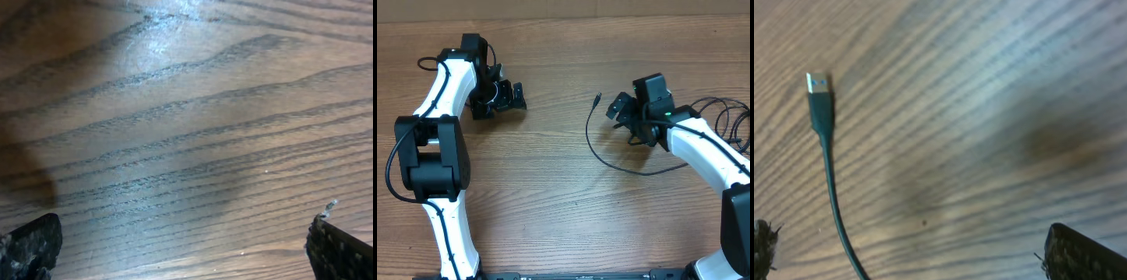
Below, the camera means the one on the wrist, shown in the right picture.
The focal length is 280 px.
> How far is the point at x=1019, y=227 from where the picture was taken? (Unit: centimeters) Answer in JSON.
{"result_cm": 15.2}
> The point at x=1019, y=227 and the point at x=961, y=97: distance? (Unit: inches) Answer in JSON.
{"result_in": 3.0}
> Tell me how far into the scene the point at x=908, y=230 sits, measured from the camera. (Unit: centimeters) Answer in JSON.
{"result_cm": 17.4}
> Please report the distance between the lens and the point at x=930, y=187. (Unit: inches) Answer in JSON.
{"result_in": 6.5}
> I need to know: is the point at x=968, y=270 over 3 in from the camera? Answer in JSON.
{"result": true}
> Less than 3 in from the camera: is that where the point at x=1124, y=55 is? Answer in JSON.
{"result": false}
